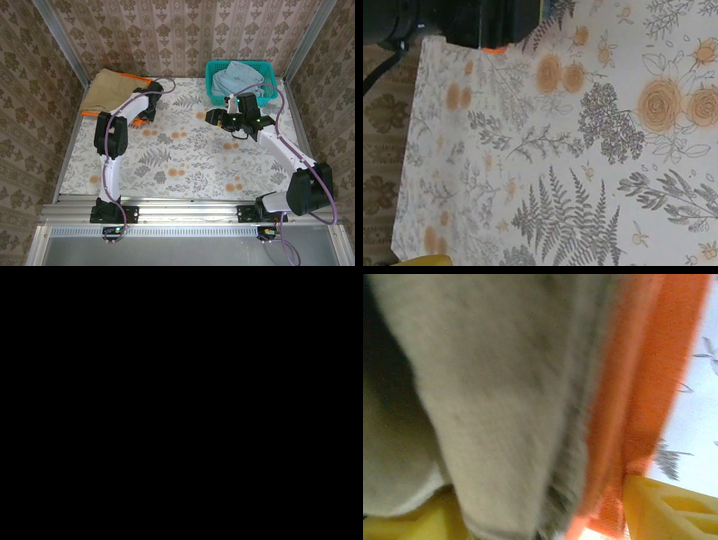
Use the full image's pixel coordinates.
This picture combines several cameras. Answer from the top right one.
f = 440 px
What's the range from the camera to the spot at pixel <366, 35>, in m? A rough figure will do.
0.28 m.
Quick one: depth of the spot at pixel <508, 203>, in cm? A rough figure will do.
48 cm.
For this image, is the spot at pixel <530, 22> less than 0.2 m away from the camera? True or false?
False.
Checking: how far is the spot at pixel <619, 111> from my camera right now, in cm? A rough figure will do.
35 cm.
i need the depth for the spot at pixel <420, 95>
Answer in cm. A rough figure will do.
71 cm.
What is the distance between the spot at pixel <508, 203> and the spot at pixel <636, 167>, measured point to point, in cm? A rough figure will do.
19 cm.
